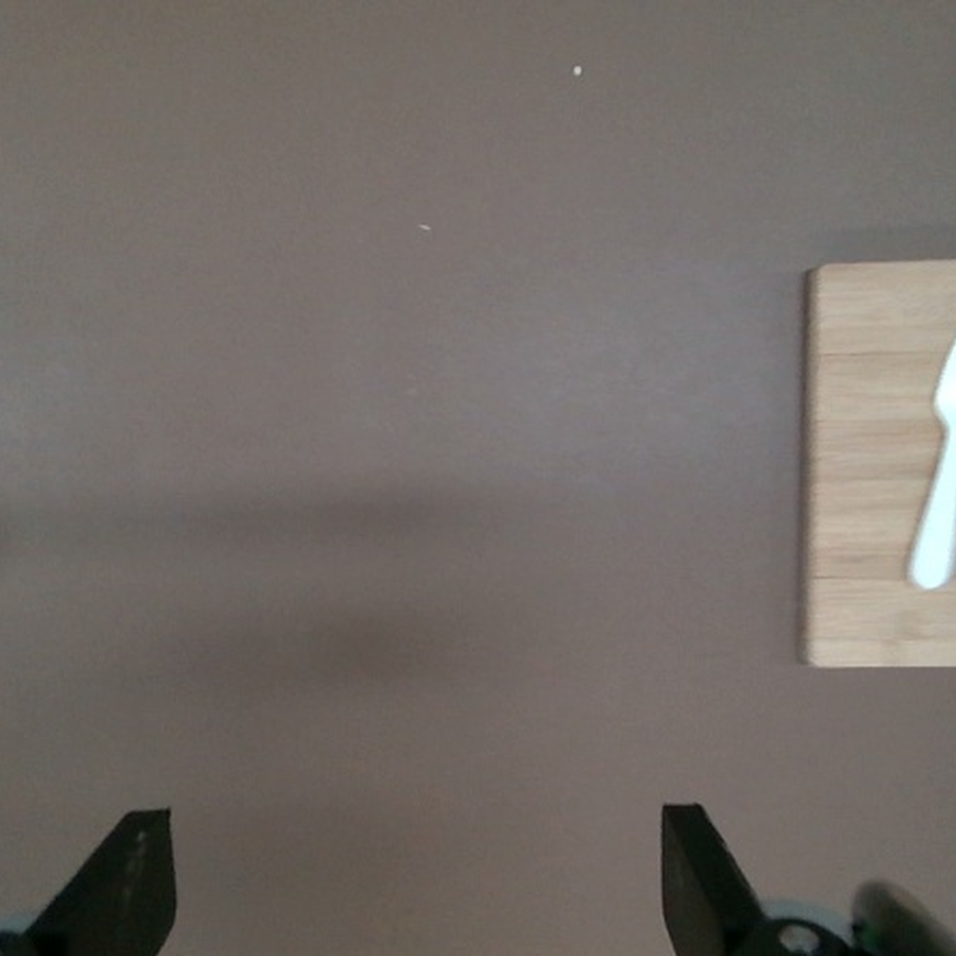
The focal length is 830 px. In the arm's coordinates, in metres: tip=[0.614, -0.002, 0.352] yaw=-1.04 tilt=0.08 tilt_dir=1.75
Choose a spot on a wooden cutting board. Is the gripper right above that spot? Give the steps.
Wooden cutting board: pixel (884, 320)
Going straight down, the gripper lands at: (490, 562)
Offset right in the image ≈ 0.229 m
Offset up in the image ≈ 0.141 m
Image right, in the arm's axes = (cos(yaw), sin(yaw)) = (cos(-1.04), sin(-1.04)) = (0.506, -0.862)
Image up, in the arm's axes = (-sin(yaw), cos(yaw)) = (0.862, 0.506)
Move = offset right × image right + offset up × image up = 0.229 × (0.506, -0.862) + 0.141 × (0.862, 0.506) = (0.237, -0.126) m
Target = tip + move = (0.614, -0.002) + (0.237, -0.126) = (0.851, -0.128) m
Distance to move = √(0.237² + (-0.126)²) = 0.268 m
Lined up (within 0.02 m)? 0.268 ≥ 0.02, so no
